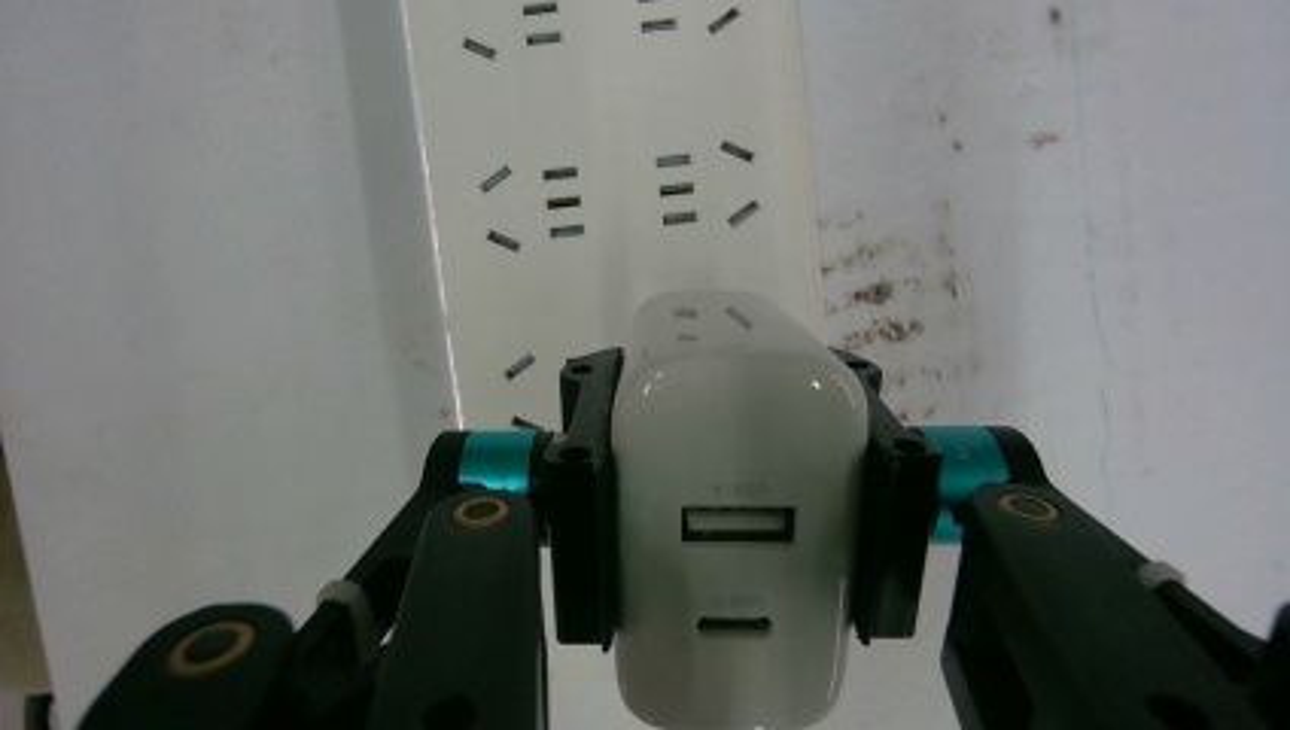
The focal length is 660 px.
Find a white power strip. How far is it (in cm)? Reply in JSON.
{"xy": [610, 114], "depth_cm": 14.5}
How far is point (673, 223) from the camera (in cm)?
14.7
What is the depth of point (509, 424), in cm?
15.1
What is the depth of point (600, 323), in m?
0.149
